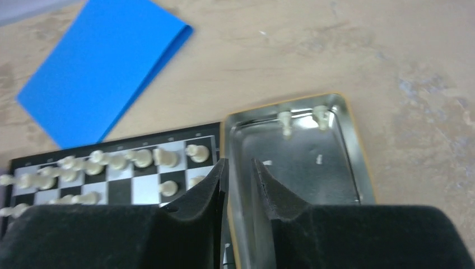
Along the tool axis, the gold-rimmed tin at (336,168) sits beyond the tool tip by 2 in.
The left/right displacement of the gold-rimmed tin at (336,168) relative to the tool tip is 4 in to the right.
